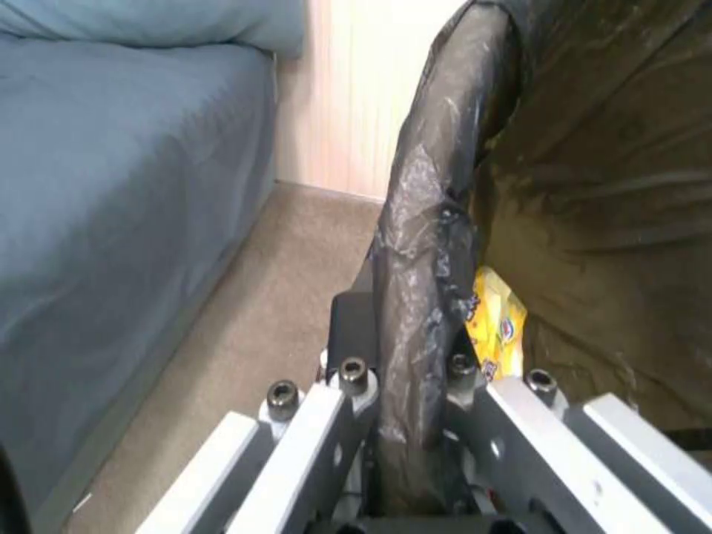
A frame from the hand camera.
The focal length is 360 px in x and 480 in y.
Estimate the distance from the camera to the spot at (113, 85). Answer in a sentence.
The spot at (113, 85) appears at a camera distance of 53.7 centimetres.
In three-dimensional space, how far apart are the spot at (22, 331) and the spot at (294, 122)? Answer in a sentence.
distance from the spot at (22, 331) to the spot at (294, 122) is roughly 66.0 centimetres
Roughly how far is the spot at (113, 85) from the spot at (182, 360) in the actual scene? Answer in a sentence.
The estimated distance from the spot at (182, 360) to the spot at (113, 85) is 33.7 centimetres.
What is the depth value of the spot at (133, 443)? Answer in a sentence.
The range from the camera to the spot at (133, 443) is 52.9 centimetres.
Guess how far the spot at (22, 331) is from the lens. Answer in a sentence.
Measured from the camera, the spot at (22, 331) is 31.9 centimetres away.
Taking 29 centimetres as the threshold, is the spot at (170, 61) beyond it from the camera? Write 1 for yes and 0 for no.
1
